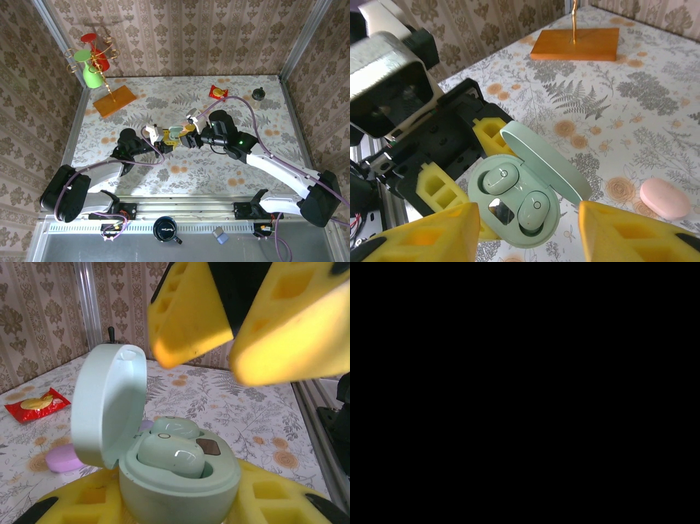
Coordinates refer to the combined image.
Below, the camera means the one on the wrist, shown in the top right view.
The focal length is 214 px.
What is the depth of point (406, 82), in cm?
10.1
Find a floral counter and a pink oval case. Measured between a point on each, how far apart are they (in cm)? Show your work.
Floral counter: pixel (634, 93), depth: about 43.1 cm
Pink oval case: pixel (664, 197), depth: about 27.8 cm
Difference across the image: about 17.0 cm
Depth difference = 43.1 - 27.8 = 15.3 cm
Total distance = sqrt(difference across the image^2 + depth difference^2) = sqrt(17.0^2 + 15.3^2) = 22.9 cm
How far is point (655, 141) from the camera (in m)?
0.36
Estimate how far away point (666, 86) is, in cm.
42.5
